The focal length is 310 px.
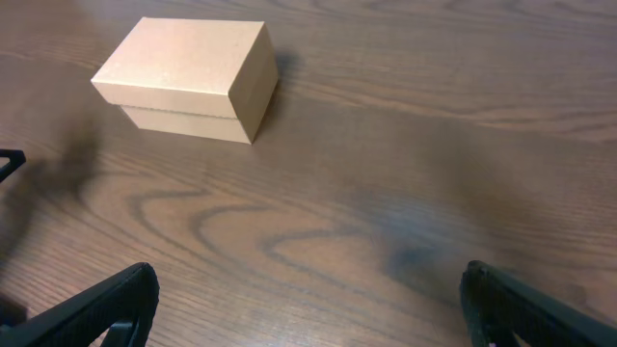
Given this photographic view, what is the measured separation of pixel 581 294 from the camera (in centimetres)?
29.2

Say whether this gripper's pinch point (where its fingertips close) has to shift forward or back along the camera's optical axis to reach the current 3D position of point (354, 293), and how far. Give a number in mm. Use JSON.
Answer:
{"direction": "forward", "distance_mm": 225}

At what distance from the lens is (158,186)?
42.0cm

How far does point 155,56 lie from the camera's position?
0.398 metres

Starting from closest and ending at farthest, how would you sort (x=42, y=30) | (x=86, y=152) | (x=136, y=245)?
(x=136, y=245) < (x=86, y=152) < (x=42, y=30)

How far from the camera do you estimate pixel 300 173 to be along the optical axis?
0.401 meters

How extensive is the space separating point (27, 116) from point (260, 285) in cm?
51.8

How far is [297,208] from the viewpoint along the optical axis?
0.377 m

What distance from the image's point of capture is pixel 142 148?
0.457m

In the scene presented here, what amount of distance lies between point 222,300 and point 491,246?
0.290 m

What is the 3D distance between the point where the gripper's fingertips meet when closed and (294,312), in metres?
0.248

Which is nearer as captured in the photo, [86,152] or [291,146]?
[291,146]

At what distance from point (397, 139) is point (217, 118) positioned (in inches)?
9.18

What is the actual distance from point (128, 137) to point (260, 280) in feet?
1.016

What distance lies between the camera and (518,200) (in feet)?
1.133

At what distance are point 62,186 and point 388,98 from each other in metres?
0.481

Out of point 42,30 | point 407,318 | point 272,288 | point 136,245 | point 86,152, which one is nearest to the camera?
point 407,318

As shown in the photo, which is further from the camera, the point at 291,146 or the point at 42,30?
the point at 42,30

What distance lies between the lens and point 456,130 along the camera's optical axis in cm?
40.3

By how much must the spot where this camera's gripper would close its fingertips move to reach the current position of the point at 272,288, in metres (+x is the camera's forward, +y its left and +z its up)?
(0.238, 0.035, -0.089)

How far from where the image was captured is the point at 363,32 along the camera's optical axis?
0.524m

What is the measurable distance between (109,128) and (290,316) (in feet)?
1.320

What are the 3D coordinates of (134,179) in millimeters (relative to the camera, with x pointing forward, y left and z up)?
(431, 237, -11)

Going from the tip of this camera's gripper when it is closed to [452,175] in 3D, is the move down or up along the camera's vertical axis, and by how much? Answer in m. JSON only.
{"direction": "up", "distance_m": 0.030}

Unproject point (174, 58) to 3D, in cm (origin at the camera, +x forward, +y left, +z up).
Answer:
(39.1, 16.5, 14.3)

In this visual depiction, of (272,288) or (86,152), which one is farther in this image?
(86,152)

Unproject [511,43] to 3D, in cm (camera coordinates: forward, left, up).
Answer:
(46.6, -31.0, 19.3)
